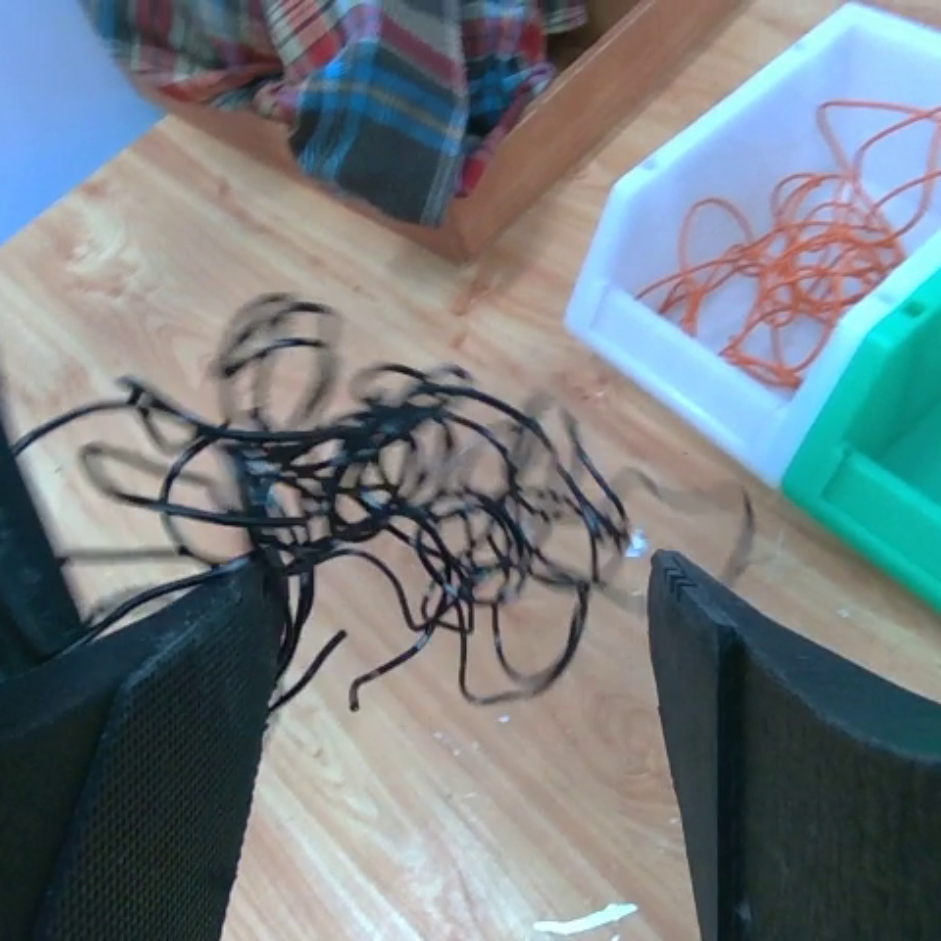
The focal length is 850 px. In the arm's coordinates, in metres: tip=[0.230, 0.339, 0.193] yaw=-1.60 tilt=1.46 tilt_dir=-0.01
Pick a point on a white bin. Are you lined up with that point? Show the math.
White bin: at (875, 57)
Going straight down, the gripper lands at: (602, 802)
Gap right in the picture ≈ 0.146 m
Gap up in the picture ≈ 0.276 m
Picture right, in the arm's axes = (cos(yaw), sin(yaw)) = (cos(-1.60), sin(-1.60)) = (-0.029, -1.000)
Picture up, in the arm's axes = (-sin(yaw), cos(yaw)) = (1.000, -0.029)
Move = gap right × picture right + gap up × picture up = 0.146 × (-0.029, -1.000) + 0.276 × (1.000, -0.029) = (0.272, -0.154) m
Target = tip + move = (0.230, 0.339) + (0.272, -0.154) = (0.502, 0.185) m
Distance to move = √(0.272² + (-0.154)²) = 0.313 m
Lined up (within 0.02 m)? 0.313 ≥ 0.02, so no
